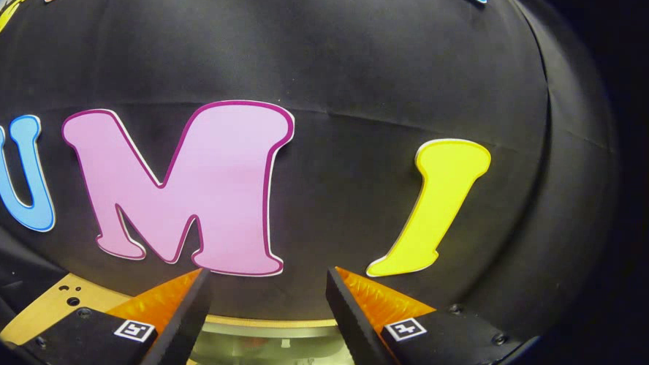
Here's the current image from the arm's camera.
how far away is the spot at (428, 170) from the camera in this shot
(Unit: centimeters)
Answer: 30.7
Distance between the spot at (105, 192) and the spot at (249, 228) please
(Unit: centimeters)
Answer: 23.2
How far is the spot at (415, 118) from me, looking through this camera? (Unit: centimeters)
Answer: 27.7
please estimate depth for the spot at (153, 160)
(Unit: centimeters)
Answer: 23.3
